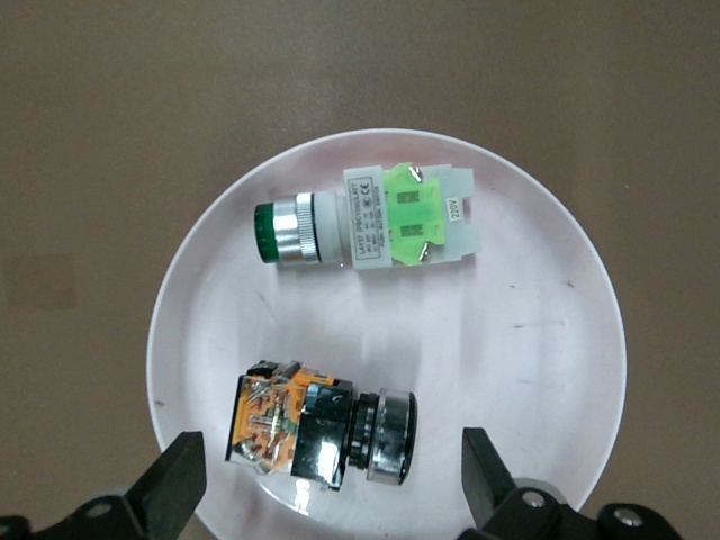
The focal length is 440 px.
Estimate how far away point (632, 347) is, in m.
0.184
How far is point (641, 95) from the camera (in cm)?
18.3
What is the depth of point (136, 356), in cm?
18.5
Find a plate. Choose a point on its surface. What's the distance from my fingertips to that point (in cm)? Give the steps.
Where the fingertips would meet: at (336, 439), depth ≈ 16.4 cm
Plate: at (503, 338), depth ≈ 18.4 cm
Forward = object depth - fingertip depth = 18.4 - 16.4 = 2.0 cm
Right of the fingertips ≈ 7.0 cm
Down from the fingertips ≈ -3.5 cm
Distance = sqrt(forward^2 + right^2 + down^2) = sqrt(2.0^2 + 7.0^2 + (-3.5)^2) = 8.1 cm
